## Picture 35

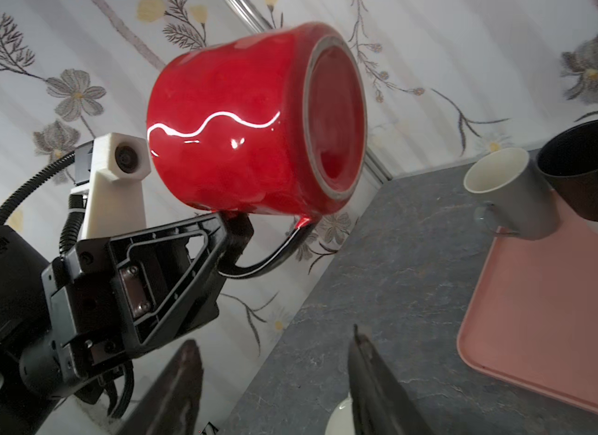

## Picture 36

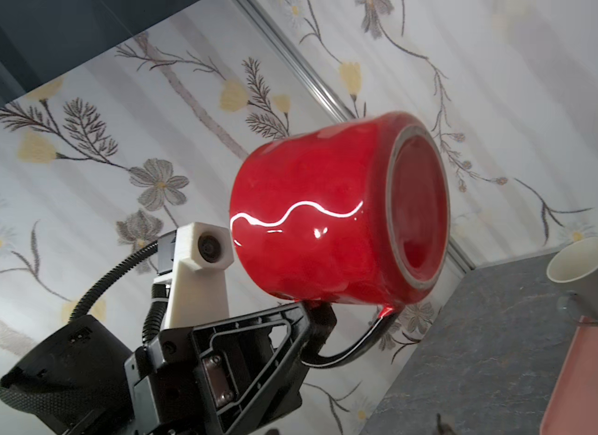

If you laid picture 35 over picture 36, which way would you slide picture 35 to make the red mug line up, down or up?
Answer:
down
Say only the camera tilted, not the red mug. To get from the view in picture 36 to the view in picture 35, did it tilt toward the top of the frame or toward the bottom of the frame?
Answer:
toward the bottom of the frame
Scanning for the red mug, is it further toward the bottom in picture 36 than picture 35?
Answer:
yes
